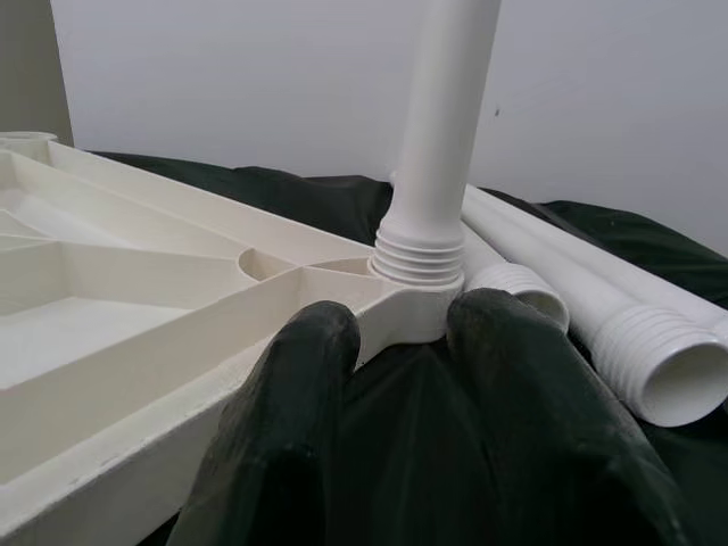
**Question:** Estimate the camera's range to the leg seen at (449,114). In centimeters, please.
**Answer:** ~22.4 centimeters

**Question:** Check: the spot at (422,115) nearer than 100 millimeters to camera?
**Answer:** No

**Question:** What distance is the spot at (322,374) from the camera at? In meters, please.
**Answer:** ~0.068 meters

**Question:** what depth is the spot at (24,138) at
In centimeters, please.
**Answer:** ~45.0 centimeters

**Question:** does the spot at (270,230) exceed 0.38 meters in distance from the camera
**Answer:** No

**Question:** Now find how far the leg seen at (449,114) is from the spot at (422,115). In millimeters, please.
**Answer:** ~14 millimeters

